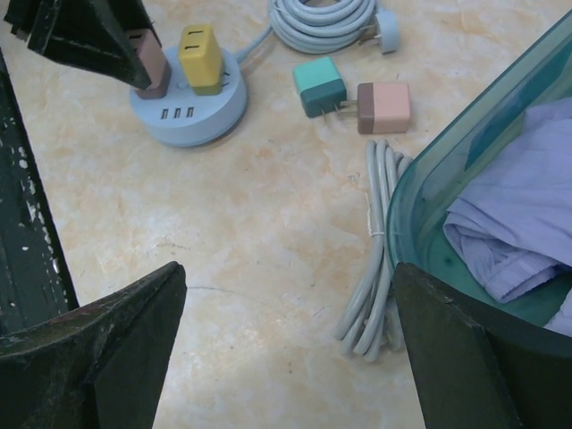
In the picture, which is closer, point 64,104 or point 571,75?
point 571,75

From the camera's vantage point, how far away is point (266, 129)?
1.238ft

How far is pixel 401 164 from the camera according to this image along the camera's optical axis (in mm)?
305

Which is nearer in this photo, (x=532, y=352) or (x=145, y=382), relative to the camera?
(x=532, y=352)

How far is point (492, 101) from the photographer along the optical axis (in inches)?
10.24

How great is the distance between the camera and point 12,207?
0.388 meters

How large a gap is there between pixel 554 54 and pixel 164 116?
12.54 inches

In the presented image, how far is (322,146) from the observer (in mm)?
361

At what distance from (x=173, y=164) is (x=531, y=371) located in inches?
14.13

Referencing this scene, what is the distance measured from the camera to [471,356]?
0.271 feet

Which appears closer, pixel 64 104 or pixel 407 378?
pixel 407 378

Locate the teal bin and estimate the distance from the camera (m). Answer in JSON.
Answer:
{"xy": [476, 125], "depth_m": 0.258}

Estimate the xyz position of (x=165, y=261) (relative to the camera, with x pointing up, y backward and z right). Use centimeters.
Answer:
(-4.1, -34.5, -10.6)

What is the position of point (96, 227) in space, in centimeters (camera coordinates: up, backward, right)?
(-1.2, -36.8, -17.7)

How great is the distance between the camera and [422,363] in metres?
0.116

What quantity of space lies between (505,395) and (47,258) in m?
0.393

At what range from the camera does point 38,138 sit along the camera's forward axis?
1.371 feet

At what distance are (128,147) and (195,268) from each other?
0.151 meters
